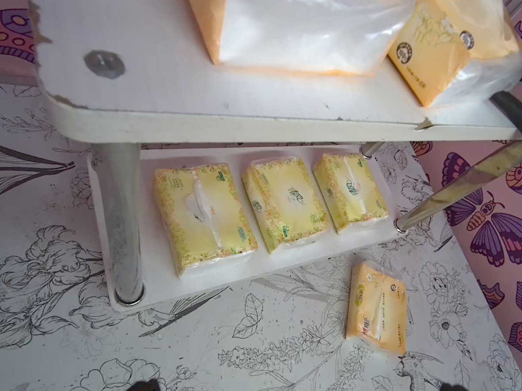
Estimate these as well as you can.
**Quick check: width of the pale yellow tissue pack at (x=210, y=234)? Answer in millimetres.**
92

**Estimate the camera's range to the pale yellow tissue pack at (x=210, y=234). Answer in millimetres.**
342

